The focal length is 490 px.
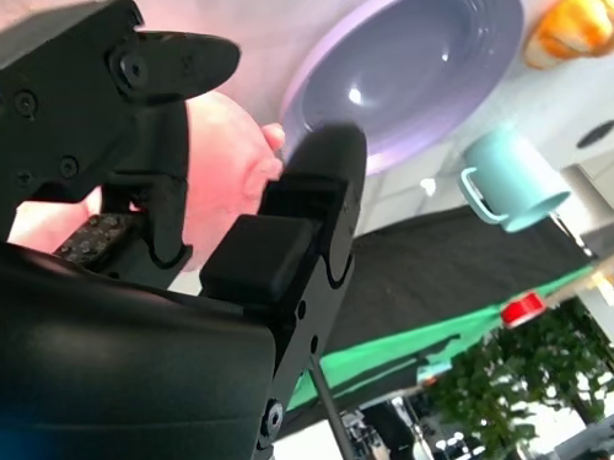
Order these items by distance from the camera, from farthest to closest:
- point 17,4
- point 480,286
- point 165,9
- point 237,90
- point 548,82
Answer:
point 480,286 > point 548,82 > point 237,90 > point 165,9 > point 17,4

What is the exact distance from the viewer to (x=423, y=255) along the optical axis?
3.291 ft

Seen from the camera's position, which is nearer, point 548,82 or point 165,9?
point 165,9

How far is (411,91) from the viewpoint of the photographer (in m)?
0.395

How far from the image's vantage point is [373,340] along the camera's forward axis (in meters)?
0.912

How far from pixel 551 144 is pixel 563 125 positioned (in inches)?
1.68

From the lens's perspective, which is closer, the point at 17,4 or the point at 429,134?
the point at 17,4

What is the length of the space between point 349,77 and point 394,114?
0.259 ft

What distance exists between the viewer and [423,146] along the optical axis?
1.424 feet

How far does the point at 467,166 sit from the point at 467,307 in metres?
0.499

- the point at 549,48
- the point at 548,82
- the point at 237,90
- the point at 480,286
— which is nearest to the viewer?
the point at 237,90

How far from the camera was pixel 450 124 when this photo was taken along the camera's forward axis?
0.425 m

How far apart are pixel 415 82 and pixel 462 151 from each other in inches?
7.04

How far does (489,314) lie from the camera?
41.28 inches

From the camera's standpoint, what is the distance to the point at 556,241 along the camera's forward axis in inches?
41.72

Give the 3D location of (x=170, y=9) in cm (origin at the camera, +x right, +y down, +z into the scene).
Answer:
(-6.9, -11.1, 23.6)

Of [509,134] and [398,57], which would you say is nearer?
[398,57]

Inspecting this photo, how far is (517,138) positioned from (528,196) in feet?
0.248

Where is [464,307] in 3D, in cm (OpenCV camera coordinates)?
(31.2, 15.3, 97.4)

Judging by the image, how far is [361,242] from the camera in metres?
0.989

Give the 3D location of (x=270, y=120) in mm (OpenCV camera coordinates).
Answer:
(-27, -81, 356)

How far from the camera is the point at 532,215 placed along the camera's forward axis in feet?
1.707

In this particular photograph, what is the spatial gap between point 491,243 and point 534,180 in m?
0.583
